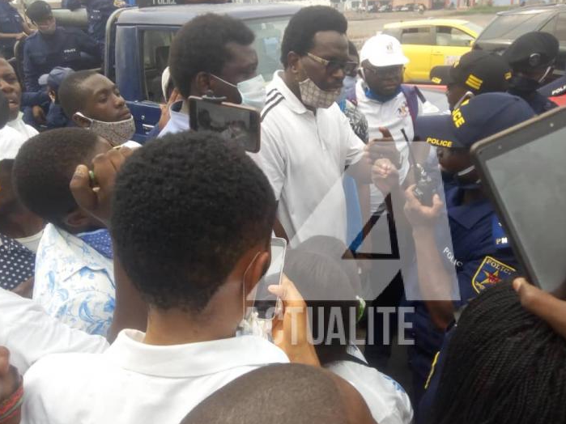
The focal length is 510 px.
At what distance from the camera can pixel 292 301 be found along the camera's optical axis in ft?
4.02

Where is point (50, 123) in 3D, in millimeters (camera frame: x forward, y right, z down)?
(3822, -1745, -665)

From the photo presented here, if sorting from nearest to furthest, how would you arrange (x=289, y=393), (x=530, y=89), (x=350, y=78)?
(x=289, y=393)
(x=530, y=89)
(x=350, y=78)

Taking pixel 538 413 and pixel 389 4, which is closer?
pixel 538 413

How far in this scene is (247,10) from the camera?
14.0 feet

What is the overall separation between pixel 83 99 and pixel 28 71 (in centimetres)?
272

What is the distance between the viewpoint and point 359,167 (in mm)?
2571

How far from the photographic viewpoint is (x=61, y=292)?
1.40m

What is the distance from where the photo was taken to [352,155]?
2558mm

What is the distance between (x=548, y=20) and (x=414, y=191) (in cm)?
833

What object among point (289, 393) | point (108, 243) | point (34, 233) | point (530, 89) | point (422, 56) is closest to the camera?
point (289, 393)

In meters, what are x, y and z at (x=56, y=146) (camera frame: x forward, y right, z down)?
(1.60, -0.71, -0.20)

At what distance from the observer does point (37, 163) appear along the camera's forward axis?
1.58 meters

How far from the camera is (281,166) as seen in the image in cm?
219

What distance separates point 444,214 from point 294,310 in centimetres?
82

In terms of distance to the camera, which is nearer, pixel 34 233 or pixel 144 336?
pixel 144 336

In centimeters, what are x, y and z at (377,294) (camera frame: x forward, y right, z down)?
(270, 50, 43)

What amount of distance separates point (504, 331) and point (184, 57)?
169cm

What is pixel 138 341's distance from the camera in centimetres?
95

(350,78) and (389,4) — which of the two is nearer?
(350,78)

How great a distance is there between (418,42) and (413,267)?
34.2 ft

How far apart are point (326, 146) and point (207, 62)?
0.66 metres

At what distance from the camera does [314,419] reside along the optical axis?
675 mm
